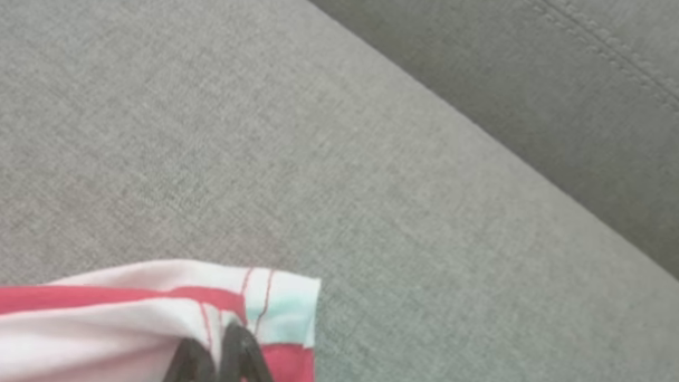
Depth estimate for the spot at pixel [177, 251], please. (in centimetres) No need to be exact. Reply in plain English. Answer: About 15 centimetres.
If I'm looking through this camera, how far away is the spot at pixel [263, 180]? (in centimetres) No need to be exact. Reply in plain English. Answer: Somewhere near 17 centimetres.
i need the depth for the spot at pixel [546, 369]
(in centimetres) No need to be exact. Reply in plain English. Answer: That's 17 centimetres.
